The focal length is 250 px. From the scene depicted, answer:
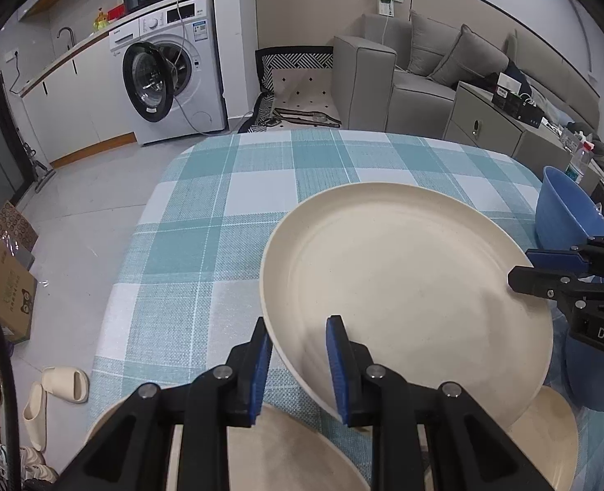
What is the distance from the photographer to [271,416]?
11.5 centimetres

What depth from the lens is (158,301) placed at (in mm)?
185

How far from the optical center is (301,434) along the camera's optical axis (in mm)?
109

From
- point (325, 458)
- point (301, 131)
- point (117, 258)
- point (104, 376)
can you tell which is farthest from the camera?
point (117, 258)

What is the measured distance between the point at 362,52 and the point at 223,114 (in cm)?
82.9

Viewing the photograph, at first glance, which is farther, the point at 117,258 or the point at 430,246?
the point at 117,258

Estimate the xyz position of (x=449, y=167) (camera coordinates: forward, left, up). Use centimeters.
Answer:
(31.9, -21.9, 11.9)

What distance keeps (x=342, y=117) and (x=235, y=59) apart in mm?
666

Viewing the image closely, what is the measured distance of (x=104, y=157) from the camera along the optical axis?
4.289ft

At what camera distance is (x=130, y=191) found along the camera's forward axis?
40.31 inches

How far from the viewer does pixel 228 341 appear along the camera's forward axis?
166 millimetres

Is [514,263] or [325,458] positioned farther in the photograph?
[514,263]

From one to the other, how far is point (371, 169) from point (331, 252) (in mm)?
177

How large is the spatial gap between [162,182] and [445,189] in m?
0.368

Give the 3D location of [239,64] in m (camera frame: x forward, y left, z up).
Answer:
(1.050, 0.322, 0.954)

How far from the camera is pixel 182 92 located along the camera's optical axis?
1.082 m

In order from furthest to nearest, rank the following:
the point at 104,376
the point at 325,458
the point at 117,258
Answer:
1. the point at 117,258
2. the point at 104,376
3. the point at 325,458

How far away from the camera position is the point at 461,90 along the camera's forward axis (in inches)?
28.17

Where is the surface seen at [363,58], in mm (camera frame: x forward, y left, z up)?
(831, -259, 793)

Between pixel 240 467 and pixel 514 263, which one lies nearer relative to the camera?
pixel 240 467

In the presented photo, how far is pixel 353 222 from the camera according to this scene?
0.188 m

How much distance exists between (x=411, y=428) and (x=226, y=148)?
1.208ft

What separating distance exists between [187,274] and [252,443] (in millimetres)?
146
